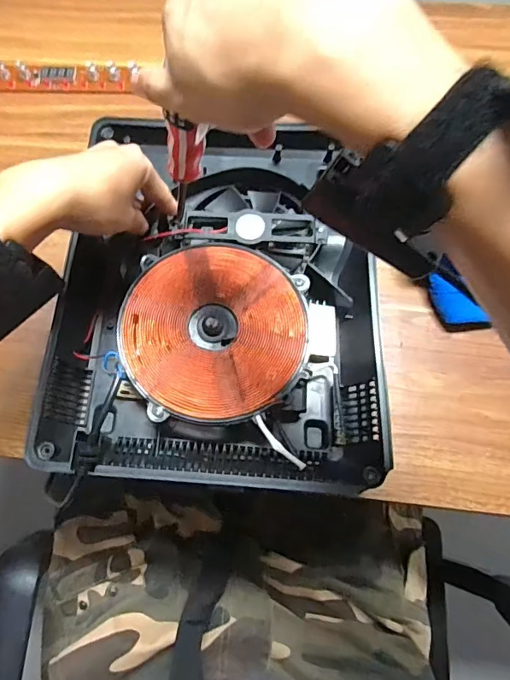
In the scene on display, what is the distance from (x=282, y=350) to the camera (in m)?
0.390

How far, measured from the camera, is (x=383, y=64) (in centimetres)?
17.1

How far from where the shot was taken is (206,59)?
20.7cm

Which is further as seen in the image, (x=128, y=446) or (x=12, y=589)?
(x=12, y=589)

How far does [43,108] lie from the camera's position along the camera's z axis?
518mm

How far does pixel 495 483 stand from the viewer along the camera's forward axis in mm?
423

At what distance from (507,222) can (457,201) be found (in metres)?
0.017

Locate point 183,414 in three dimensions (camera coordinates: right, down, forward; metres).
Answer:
(-0.058, 0.058, 0.369)

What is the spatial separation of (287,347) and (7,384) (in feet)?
0.876

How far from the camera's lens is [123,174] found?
0.326 meters

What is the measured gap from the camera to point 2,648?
0.420 metres

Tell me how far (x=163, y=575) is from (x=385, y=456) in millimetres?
305

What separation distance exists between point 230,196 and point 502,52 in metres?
0.422

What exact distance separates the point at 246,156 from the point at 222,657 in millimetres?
496

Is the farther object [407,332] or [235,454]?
[407,332]

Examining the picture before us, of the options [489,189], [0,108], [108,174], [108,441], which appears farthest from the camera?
[0,108]

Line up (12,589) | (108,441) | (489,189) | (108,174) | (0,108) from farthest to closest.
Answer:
(0,108) > (12,589) > (108,441) > (108,174) > (489,189)

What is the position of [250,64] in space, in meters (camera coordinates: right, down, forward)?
(-0.003, -0.112, 0.190)

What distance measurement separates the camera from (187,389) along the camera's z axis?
1.241 ft

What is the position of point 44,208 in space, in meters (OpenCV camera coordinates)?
(-0.132, -0.082, 0.278)

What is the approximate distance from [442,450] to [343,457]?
89 mm

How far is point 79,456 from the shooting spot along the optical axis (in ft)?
1.114

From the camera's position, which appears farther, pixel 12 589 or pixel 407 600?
pixel 407 600
